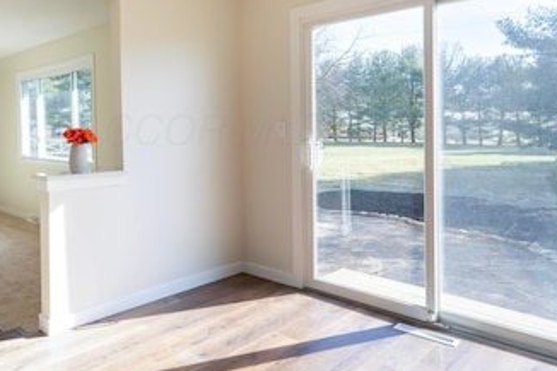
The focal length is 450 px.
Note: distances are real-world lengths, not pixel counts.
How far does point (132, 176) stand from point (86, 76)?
2.73 metres

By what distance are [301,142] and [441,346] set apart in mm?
1551

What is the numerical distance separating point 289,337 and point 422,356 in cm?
71

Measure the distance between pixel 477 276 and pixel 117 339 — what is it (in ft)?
7.04

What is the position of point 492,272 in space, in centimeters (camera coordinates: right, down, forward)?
(119, 47, 290)

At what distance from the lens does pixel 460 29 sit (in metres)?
2.80

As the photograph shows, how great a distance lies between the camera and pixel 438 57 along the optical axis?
288 cm

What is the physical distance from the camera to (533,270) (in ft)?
9.10

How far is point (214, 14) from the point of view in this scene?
136 inches

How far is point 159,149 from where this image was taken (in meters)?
3.19

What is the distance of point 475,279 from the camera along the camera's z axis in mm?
2961

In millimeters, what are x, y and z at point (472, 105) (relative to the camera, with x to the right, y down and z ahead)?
(1105, -489, 2810)

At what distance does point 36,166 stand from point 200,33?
3934 mm

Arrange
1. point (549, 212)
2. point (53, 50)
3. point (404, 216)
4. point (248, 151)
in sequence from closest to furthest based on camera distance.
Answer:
point (549, 212) → point (404, 216) → point (248, 151) → point (53, 50)

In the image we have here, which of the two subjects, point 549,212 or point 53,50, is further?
point 53,50

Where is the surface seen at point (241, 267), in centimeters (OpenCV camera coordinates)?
(-34, 67, 394)

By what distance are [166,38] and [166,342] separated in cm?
201

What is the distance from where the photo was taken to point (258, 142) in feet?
12.2

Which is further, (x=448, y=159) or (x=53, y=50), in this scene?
(x=53, y=50)

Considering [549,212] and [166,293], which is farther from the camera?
[166,293]

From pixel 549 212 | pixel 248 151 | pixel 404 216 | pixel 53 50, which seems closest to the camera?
pixel 549 212

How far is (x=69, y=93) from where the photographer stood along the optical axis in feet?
17.5

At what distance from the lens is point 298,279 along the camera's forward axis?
11.9 ft
